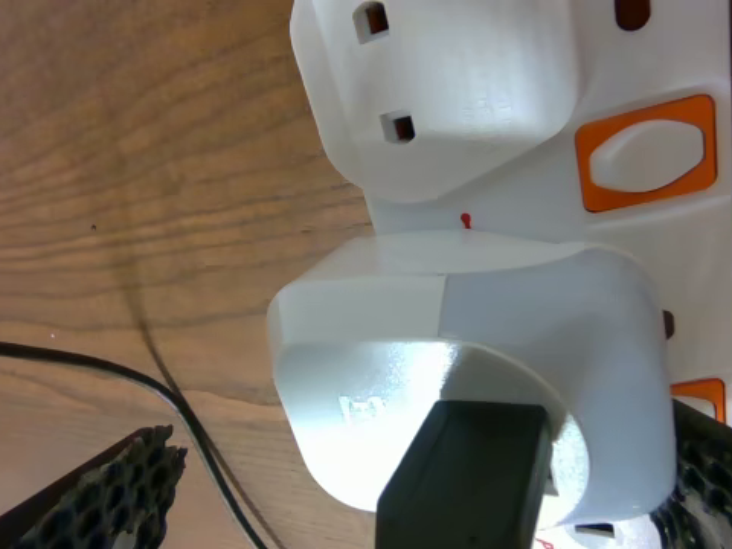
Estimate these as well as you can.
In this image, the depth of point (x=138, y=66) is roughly 5.7 inches.
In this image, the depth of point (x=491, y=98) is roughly 3.2 inches.
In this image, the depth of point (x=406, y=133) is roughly 3.7 inches.
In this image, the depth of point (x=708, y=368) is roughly 3.6 inches.
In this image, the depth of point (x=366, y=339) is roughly 3.0 inches.
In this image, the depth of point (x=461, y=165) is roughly 3.5 inches.
